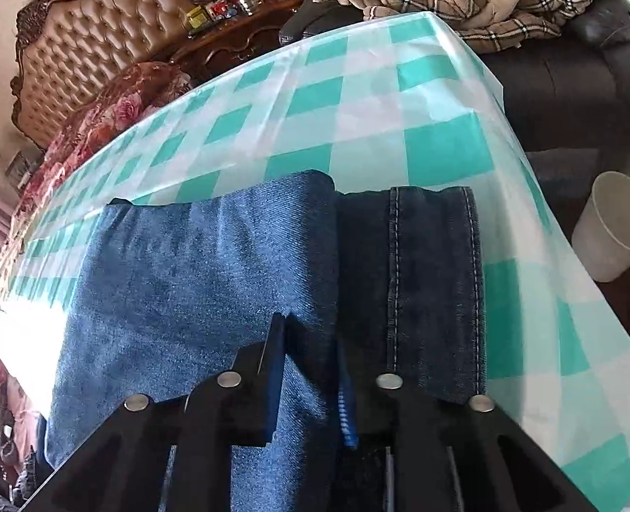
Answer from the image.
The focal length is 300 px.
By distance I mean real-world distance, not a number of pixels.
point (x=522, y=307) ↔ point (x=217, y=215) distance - 0.172 m
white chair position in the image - not in this picture
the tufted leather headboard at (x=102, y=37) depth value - 1.004 m
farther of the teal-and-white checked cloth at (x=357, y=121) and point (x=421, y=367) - the teal-and-white checked cloth at (x=357, y=121)
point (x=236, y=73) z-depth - 0.395 m
